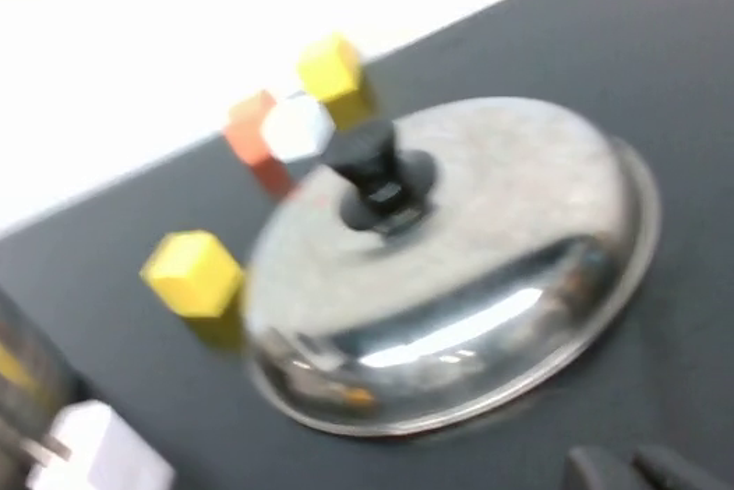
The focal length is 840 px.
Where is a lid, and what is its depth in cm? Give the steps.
Location: (469, 250)
Opposite edges: (244, 309), (661, 218)
Size in the image = sqrt((661 - 244)^2 + (309 - 218)^2) = 427 px
Real size ≈ 20.4 cm
Depth = focal length * real size / size in the image = 840 * 20.4 / 427 = 40.1 cm
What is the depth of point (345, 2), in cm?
63.7
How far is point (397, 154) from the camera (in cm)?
39.4
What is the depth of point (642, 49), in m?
0.489
